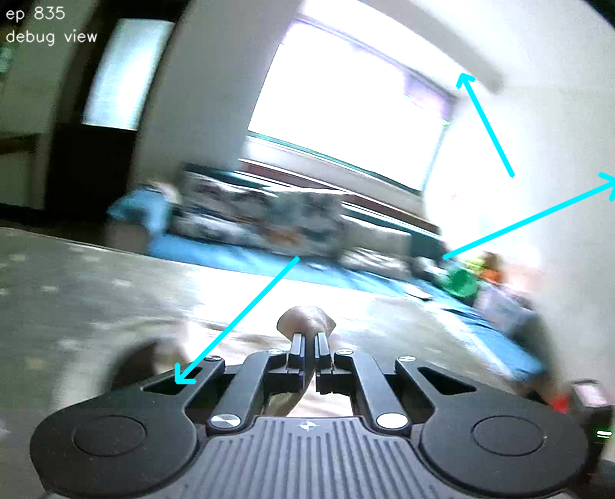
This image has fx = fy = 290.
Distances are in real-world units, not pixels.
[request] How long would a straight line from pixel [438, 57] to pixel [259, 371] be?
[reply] approximately 3.08 m
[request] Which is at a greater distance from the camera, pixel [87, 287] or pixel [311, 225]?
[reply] pixel [311, 225]
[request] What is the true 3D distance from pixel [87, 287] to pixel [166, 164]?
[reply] approximately 1.67 m
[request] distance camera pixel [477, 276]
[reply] approximately 2.09 m
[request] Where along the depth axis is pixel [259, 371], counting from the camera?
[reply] approximately 0.09 m
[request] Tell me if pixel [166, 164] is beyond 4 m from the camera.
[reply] no
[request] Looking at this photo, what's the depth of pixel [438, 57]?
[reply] approximately 1.98 m
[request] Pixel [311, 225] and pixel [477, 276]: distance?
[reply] approximately 1.44 m
